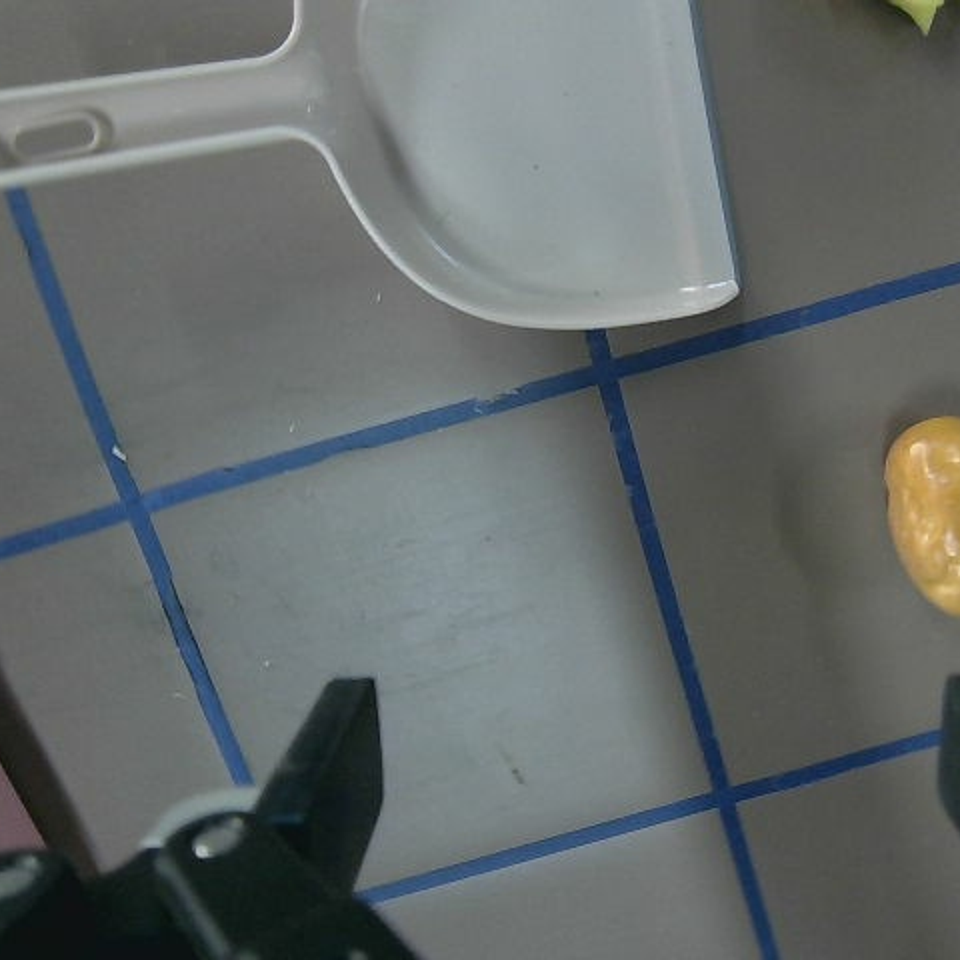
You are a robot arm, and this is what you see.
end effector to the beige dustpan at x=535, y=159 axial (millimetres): 301
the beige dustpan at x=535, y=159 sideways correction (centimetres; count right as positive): -4.5
